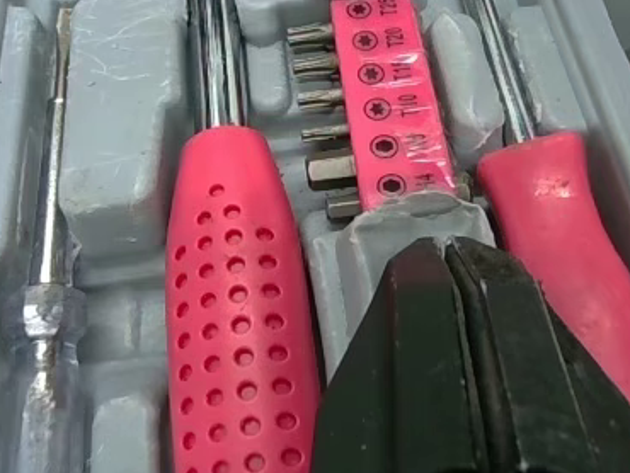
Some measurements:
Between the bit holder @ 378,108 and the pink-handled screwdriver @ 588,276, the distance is 1.8 in.
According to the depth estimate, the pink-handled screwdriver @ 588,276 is 3.8 in from the camera.
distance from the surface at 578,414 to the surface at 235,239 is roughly 2.3 in
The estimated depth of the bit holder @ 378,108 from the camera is 4.5 in.
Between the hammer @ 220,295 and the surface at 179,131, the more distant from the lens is the surface at 179,131.
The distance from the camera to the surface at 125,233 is 4.4 in.
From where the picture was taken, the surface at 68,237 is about 4.5 in away.
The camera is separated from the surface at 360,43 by 4.7 in.
